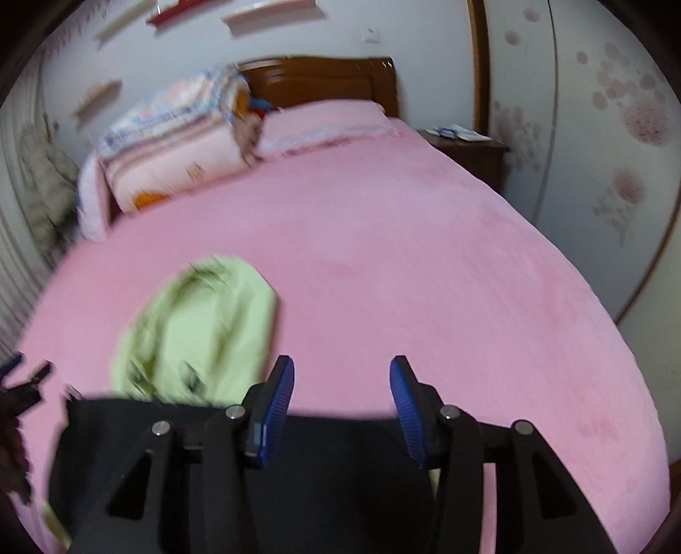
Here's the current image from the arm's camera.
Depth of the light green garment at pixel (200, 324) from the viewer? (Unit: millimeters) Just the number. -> 311
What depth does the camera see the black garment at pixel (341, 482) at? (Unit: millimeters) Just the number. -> 177
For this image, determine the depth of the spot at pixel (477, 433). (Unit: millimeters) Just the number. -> 64
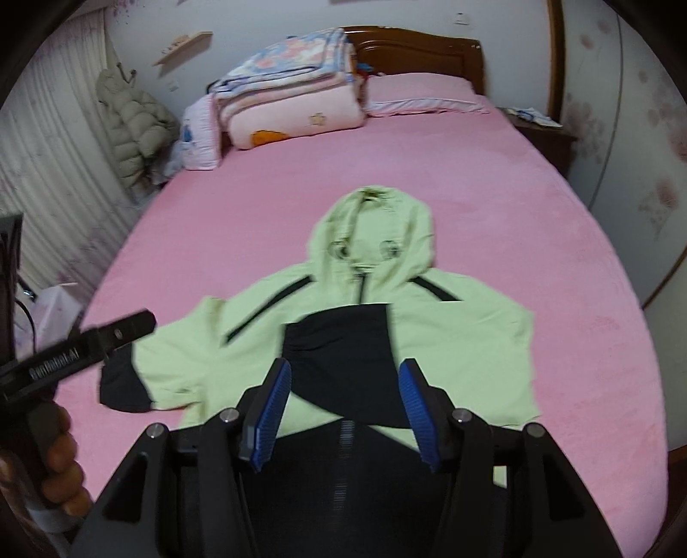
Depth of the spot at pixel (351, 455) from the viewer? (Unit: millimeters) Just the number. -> 308
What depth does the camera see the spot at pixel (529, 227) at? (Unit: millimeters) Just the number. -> 486
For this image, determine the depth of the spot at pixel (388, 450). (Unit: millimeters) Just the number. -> 304
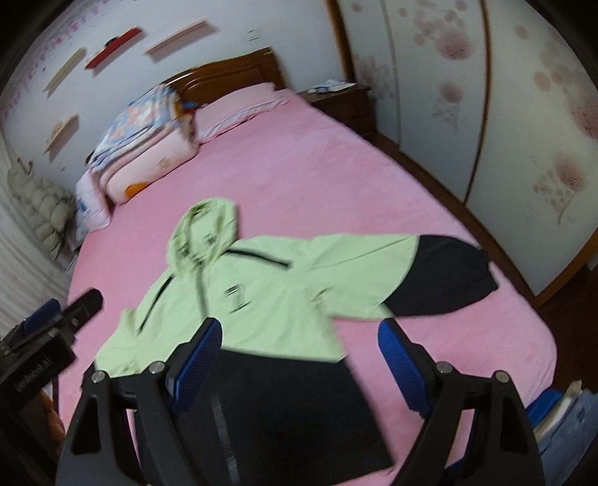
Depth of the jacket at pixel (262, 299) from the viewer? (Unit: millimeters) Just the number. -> 484
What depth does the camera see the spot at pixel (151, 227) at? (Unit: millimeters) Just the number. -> 826
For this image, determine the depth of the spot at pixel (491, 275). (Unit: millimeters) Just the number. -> 357
